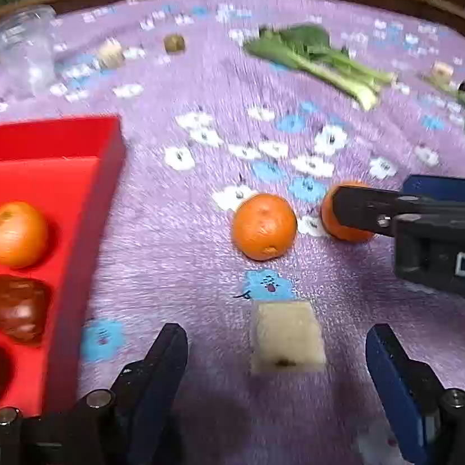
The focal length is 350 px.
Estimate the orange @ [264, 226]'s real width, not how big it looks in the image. ~3.1 cm
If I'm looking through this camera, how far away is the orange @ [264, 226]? ~16.0 cm
